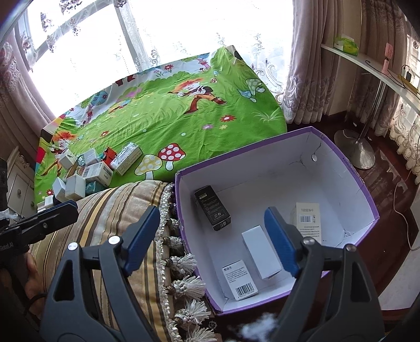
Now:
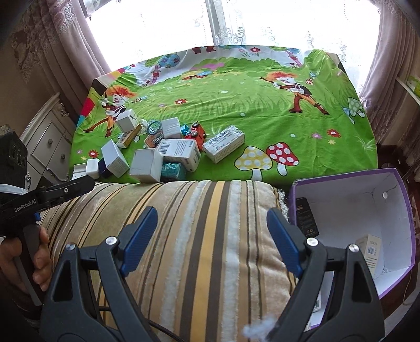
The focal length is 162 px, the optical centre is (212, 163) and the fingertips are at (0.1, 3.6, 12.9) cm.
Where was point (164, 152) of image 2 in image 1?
[86, 176]
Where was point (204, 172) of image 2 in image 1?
[115, 184]
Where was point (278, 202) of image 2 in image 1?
[158, 193]
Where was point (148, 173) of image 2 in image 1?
[73, 192]
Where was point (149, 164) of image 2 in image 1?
[74, 186]
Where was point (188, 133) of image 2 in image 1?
[103, 157]
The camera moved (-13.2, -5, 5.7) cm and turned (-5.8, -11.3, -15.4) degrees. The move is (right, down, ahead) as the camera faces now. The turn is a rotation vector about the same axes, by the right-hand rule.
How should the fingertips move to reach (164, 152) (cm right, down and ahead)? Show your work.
In image 1: (86, 176)
Lens distortion: too large to triangulate
Depth ≈ 26.3 cm
Right of the camera ≈ -8.1 cm
Down from the camera ≈ -1.8 cm
Offset = (right, down, depth) − fingertips = (-8.1, -1.8, 26.3) − (0.1, 3.6, 12.9) = (-8.2, -5.4, 13.4) cm
Would the fingertips close on that exact spot? no
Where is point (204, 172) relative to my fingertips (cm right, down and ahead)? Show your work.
In image 1: (115, 184)
Lens distortion: too large to triangulate
Depth ≈ 27.6 cm
Right of the camera = (x − centre x) × depth / focal length = (204 − 212) × 27.6 / 162 = -1.4 cm
Down from the camera = (y − centre y) × depth / focal length = (172 − 163) × 27.6 / 162 = 1.5 cm
Offset = (right, down, depth) − fingertips = (-1.4, 1.5, 27.6) − (0.1, 3.6, 12.9) = (-1.5, -2.1, 14.7) cm
Would the fingertips close on that exact spot? no
